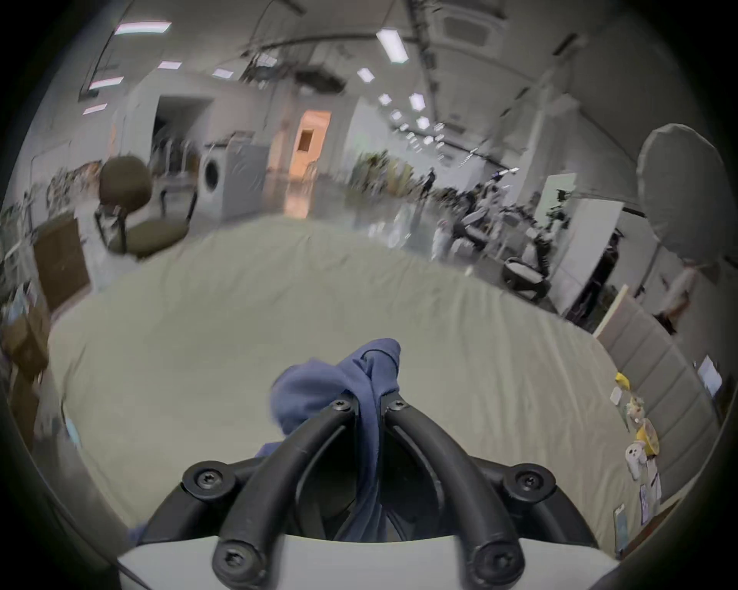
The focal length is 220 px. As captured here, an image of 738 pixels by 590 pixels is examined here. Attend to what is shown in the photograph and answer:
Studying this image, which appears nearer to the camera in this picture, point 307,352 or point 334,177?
point 307,352

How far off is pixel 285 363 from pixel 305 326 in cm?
10.1

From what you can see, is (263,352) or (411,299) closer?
(263,352)

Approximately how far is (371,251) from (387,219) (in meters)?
3.377

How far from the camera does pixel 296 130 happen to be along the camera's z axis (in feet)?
18.224

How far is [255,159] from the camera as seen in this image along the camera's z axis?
5.982 ft

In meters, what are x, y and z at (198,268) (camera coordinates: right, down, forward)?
(-0.471, -0.075, 0.482)

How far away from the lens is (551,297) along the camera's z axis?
8.503 ft

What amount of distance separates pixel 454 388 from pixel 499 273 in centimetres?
327.0

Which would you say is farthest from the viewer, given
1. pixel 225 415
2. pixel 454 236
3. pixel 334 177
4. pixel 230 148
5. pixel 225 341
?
pixel 334 177

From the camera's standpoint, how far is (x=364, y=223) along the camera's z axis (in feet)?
10.893

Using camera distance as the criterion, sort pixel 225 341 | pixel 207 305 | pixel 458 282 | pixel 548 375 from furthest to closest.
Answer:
pixel 458 282
pixel 548 375
pixel 207 305
pixel 225 341

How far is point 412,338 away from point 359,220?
3221mm

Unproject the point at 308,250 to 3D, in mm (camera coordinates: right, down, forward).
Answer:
(-209, -156, 722)

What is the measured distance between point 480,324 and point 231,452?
0.673 meters

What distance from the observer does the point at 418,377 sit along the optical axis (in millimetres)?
392

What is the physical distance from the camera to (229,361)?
0.312 meters

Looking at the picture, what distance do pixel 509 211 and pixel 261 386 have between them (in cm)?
418.1

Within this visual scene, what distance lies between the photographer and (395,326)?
50.3 cm

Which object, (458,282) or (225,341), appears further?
(458,282)

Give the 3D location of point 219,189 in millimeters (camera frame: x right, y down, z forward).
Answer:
(-1500, -1064, 1693)

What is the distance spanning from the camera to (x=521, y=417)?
34.6 cm

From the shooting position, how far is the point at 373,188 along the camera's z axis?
5397 millimetres
